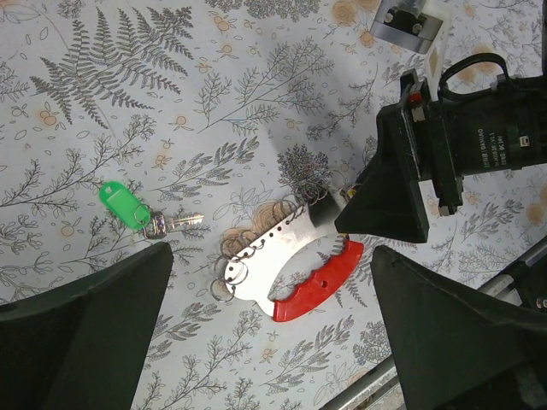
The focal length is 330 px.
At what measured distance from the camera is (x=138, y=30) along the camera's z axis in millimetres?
303

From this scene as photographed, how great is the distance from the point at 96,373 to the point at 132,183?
22.3cm

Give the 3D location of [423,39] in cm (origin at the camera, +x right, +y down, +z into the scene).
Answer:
(9.3, -10.6, 20.6)

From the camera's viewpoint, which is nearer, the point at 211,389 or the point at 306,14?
the point at 211,389

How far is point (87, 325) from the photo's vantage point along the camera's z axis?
0.085m

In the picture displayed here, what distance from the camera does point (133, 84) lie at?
0.974 ft

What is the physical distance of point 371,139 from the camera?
0.364m

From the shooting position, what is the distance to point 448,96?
0.233 m

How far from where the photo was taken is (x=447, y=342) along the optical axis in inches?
3.37

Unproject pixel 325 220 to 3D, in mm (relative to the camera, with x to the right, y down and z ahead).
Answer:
(50, 11, 337)

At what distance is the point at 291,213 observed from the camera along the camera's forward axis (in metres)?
0.327

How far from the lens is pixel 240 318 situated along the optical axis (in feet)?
0.995

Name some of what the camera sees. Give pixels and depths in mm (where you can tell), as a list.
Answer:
- floral table (64,248): 268 mm
- keyring (278,248)

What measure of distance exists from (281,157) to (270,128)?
0.031 metres

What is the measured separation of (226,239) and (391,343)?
203mm

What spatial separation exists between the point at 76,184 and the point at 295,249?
0.201 m

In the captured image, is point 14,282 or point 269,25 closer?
point 14,282

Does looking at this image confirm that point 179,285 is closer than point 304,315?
Yes
